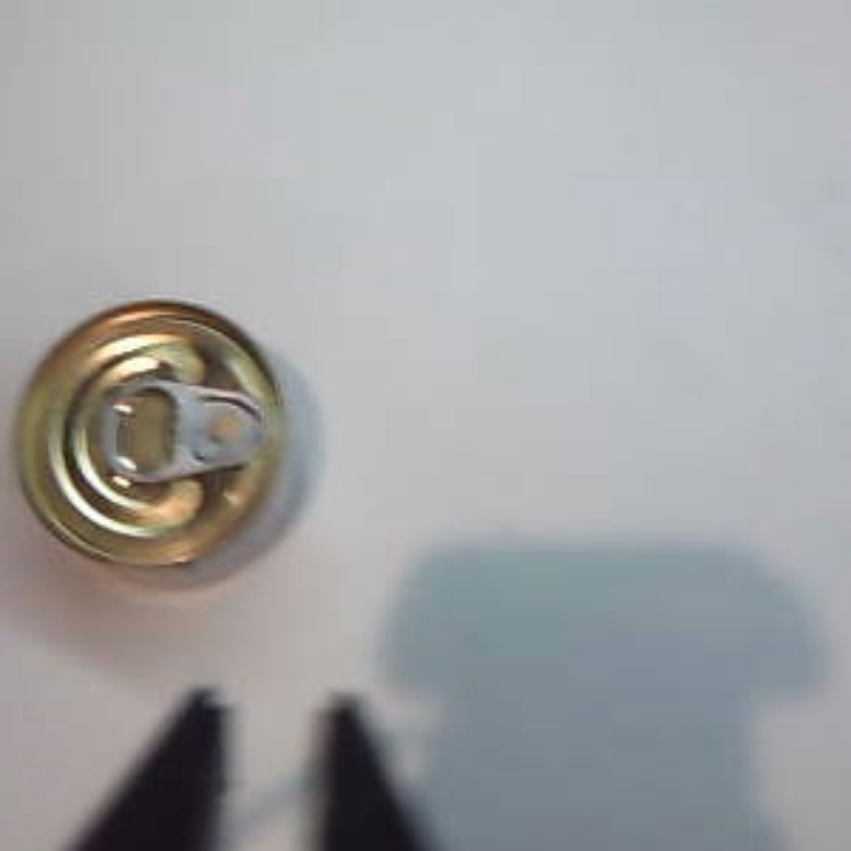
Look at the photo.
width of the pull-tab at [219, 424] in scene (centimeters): 2
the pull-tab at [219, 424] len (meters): 0.03
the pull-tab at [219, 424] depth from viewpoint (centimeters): 27
